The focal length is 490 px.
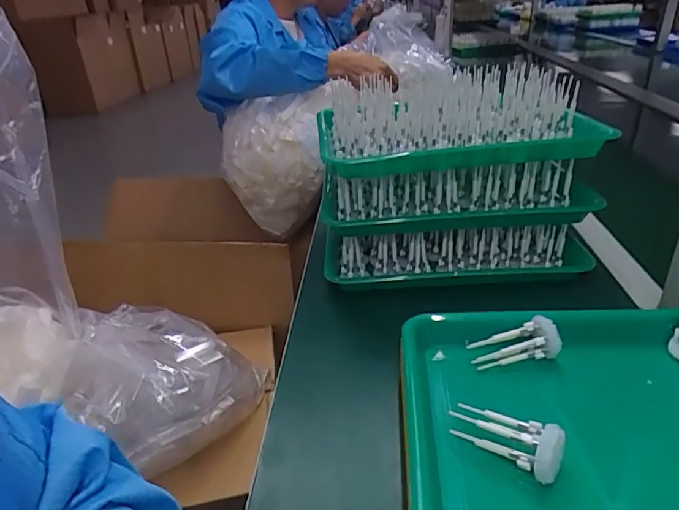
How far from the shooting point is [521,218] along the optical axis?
0.566m

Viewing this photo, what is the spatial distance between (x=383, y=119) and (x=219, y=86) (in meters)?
0.516

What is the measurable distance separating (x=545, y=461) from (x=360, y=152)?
37.1cm

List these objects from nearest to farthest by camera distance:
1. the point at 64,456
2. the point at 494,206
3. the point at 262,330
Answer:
1. the point at 64,456
2. the point at 494,206
3. the point at 262,330

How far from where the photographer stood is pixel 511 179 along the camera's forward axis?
0.575 metres

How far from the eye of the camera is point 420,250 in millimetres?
624

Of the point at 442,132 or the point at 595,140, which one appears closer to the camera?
the point at 595,140

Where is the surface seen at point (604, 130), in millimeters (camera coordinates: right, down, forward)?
(285, -134, 526)

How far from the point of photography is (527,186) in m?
0.590

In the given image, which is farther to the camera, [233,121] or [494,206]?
[233,121]

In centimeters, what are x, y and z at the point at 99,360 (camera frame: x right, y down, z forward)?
(-31.5, 13.8, 64.2)

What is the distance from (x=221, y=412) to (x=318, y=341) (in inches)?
8.49

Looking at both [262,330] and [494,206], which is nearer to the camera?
[494,206]

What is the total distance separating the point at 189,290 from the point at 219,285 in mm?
64

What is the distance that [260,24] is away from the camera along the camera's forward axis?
117.8 centimetres

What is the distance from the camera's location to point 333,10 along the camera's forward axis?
2.321 meters

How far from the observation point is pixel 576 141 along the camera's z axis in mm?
523

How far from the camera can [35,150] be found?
0.570 m

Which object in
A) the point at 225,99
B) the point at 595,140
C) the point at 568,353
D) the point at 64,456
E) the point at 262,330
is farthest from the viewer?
the point at 225,99

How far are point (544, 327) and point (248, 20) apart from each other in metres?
1.053

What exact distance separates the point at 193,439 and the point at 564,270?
52.2cm

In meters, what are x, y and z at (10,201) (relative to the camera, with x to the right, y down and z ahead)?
(-0.362, -0.059, 0.538)

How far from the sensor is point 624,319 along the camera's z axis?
1.498ft
